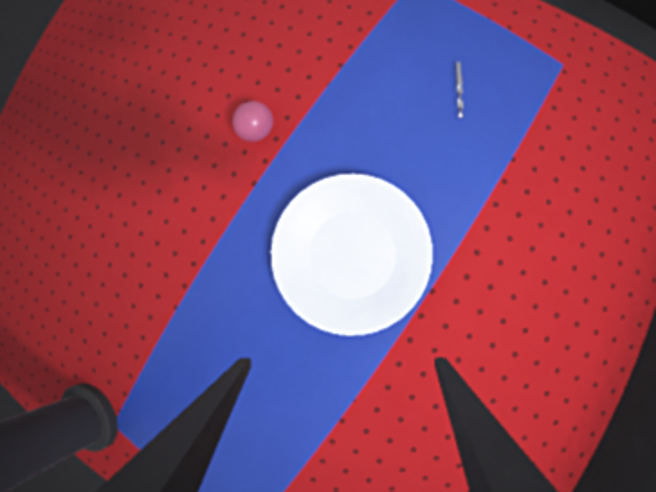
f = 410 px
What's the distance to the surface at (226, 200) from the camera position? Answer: 440 mm
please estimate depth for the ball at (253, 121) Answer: 399 mm
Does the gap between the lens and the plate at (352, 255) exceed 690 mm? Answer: no
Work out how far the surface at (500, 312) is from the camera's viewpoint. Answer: 388 mm
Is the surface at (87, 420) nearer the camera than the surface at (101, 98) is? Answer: yes
